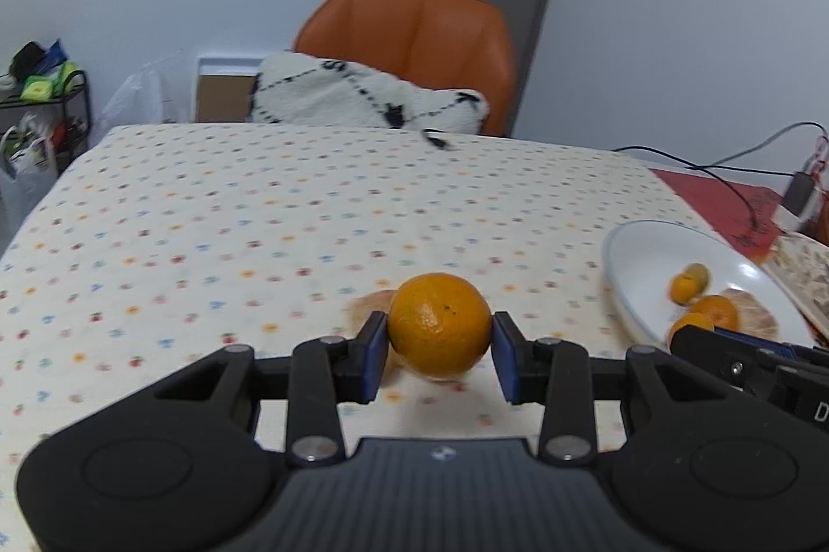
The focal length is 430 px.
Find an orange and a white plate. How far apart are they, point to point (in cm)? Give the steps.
Orange: pixel (438, 317), depth: about 13.3 cm
White plate: pixel (642, 254), depth: about 33.1 cm
Gap across the image: about 16.6 cm
Depth gap = 33.1 - 13.3 = 19.8 cm
Distance = sqrt(gap across the image^2 + depth gap^2) = sqrt(16.6^2 + 19.8^2) = 25.8 cm
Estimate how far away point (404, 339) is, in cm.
13.6
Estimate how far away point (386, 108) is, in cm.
80.6
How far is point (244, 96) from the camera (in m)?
1.397
